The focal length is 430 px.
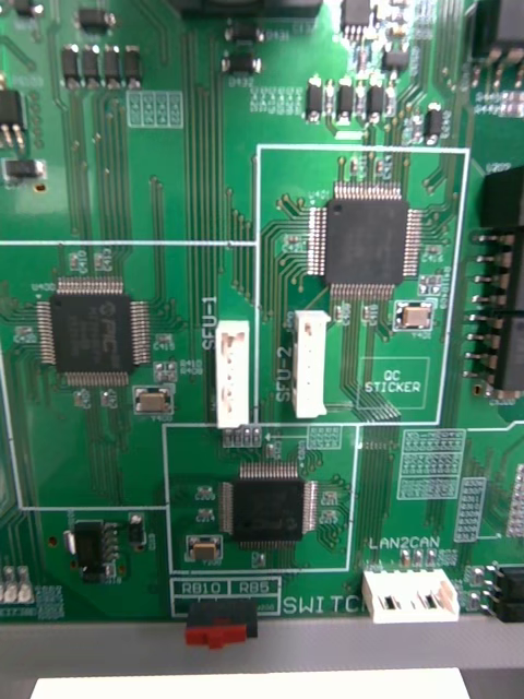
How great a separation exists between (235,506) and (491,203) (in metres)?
0.051

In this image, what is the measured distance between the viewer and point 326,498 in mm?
61

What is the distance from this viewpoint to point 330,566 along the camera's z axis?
0.210 ft

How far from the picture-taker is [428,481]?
0.200 ft

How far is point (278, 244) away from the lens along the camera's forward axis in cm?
5.2

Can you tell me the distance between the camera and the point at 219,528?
0.062 m

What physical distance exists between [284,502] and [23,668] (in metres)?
0.048

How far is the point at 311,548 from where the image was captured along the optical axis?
0.063 meters

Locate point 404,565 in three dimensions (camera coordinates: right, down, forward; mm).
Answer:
(22, 32, 64)

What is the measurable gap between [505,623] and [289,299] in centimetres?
5.9

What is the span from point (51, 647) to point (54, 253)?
0.193 ft

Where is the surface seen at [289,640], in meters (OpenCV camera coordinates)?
(0.005, 0.045, 0.067)

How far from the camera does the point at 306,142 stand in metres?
0.050

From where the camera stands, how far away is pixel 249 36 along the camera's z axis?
0.154 ft
